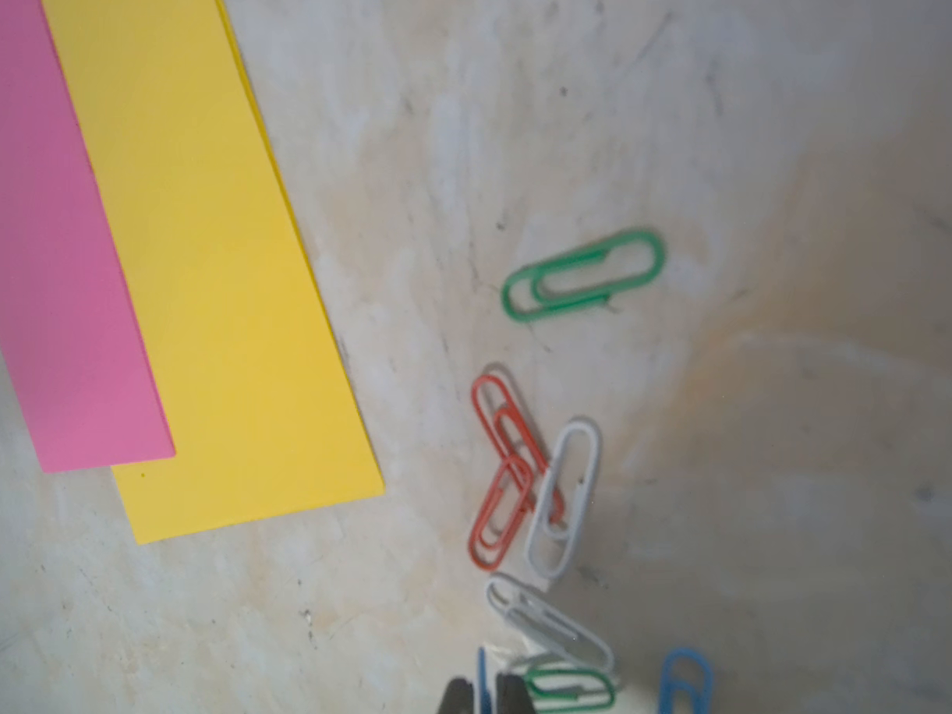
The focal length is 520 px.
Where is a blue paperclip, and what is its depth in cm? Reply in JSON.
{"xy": [670, 686], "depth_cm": 9.1}
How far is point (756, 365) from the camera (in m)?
0.072
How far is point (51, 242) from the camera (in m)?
0.188
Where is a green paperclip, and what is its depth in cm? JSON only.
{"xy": [592, 254], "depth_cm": 8.1}
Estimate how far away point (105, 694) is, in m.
0.287
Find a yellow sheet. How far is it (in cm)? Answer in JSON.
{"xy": [255, 390], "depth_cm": 13.9}
